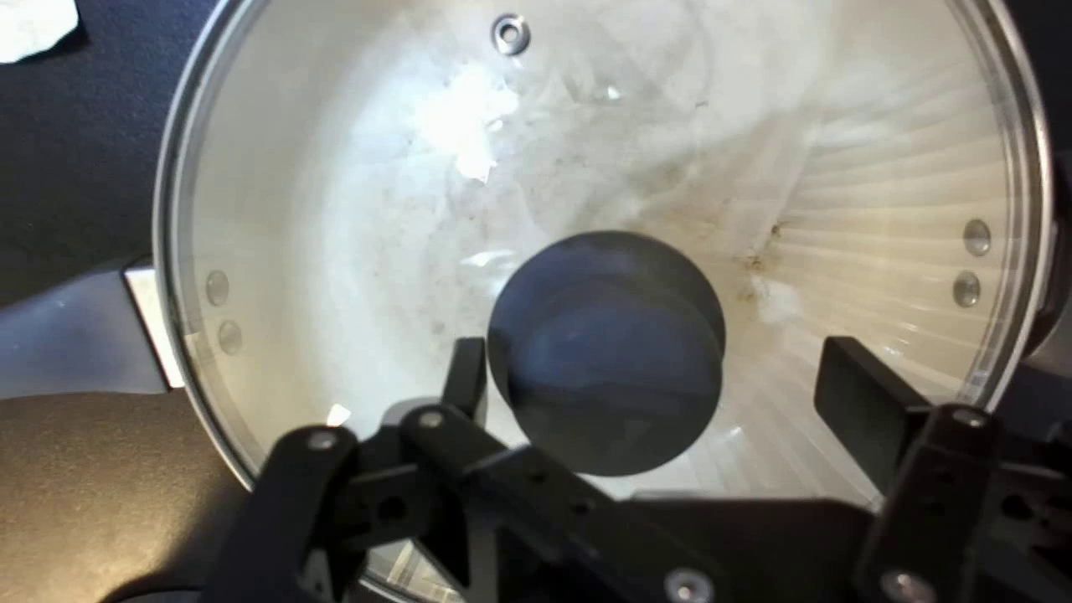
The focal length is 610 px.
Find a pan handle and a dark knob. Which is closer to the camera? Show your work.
Pan handle: pixel (79, 335), depth ≈ 20.9 cm
Dark knob: pixel (607, 352), depth ≈ 15.3 cm
Depths: 15.3 < 20.9
Closer: dark knob
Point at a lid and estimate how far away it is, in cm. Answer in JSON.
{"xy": [599, 198], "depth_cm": 25.0}
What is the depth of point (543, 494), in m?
0.088
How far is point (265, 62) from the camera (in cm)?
19.0
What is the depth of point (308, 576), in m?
0.080
